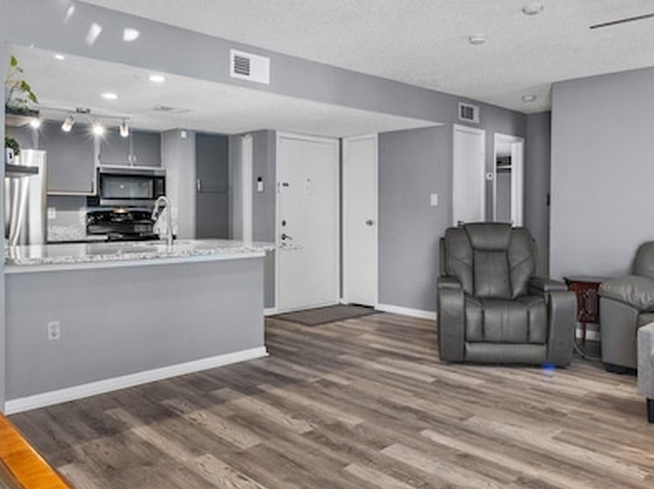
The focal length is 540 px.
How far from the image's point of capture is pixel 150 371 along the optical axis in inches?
154

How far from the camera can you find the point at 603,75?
4876 millimetres

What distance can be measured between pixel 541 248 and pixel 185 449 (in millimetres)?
5468

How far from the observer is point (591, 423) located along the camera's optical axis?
3.11 meters

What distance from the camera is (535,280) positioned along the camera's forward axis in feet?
15.0

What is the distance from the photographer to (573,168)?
16.9ft

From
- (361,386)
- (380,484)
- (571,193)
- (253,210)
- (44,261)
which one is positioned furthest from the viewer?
(253,210)

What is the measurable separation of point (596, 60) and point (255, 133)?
3.59m

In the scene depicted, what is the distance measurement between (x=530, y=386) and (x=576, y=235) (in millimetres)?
2040

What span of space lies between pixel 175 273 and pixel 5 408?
1.32 metres

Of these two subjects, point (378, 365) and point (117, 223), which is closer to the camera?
point (378, 365)

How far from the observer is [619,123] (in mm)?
4816

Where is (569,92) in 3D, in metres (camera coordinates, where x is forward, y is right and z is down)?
(5.09, 2.33, -1.47)

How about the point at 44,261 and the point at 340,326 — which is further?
the point at 340,326

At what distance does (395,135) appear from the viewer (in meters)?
6.25

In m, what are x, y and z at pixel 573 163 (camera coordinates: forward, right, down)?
(5.16, 2.37, -0.78)

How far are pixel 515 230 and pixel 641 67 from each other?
69.8 inches

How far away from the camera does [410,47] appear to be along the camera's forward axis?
13.2 feet

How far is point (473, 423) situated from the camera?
10.2 feet

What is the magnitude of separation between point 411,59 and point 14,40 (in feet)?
9.30

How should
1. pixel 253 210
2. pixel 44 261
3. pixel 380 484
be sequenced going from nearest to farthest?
pixel 380 484
pixel 44 261
pixel 253 210

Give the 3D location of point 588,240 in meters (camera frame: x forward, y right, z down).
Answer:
(5.10, 2.47, -0.05)
